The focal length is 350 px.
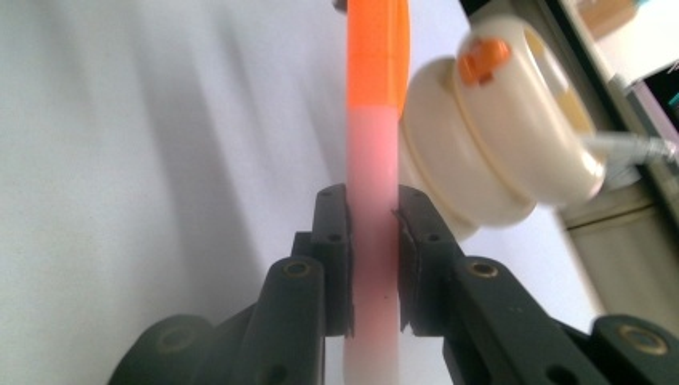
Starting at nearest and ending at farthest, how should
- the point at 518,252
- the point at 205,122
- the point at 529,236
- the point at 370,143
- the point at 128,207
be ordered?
1. the point at 370,143
2. the point at 128,207
3. the point at 205,122
4. the point at 518,252
5. the point at 529,236

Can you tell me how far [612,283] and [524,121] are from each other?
1516 mm

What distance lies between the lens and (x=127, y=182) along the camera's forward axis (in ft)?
0.384

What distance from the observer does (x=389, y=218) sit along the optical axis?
84 millimetres

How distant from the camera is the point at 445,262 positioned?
7.1 cm

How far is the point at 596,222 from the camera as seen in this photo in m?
1.259

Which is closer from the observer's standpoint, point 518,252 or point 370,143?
point 370,143

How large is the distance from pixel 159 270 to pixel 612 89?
4.198 feet

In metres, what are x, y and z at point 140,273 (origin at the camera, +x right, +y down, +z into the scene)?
(-0.062, 0.025, 0.109)

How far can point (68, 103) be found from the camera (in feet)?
0.375

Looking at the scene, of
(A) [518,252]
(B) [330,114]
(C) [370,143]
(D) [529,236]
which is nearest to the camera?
(C) [370,143]

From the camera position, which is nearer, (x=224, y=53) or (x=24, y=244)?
(x=24, y=244)

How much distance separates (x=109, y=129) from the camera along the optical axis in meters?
0.120

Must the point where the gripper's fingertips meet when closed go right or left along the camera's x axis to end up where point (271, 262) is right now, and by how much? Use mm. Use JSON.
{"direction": "left", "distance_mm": 36}

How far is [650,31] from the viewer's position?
1.806 meters

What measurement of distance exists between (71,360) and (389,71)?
0.366 ft

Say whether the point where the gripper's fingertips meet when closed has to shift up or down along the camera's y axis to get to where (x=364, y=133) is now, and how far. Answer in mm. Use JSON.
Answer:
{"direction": "up", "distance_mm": 23}

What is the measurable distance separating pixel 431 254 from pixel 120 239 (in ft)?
0.315

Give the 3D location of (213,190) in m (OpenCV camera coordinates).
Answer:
(-0.049, -0.001, 0.137)

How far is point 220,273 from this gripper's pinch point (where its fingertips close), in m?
0.057

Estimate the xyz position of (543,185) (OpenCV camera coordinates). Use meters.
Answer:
(0.090, -0.003, 0.151)

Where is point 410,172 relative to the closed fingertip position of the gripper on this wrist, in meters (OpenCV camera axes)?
(0.028, -0.019, 0.067)

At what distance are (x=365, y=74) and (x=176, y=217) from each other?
8.3 cm

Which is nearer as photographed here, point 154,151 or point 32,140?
point 32,140

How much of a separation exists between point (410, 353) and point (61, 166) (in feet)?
0.536

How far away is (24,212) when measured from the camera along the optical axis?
96 mm

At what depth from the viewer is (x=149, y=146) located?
12.7 cm
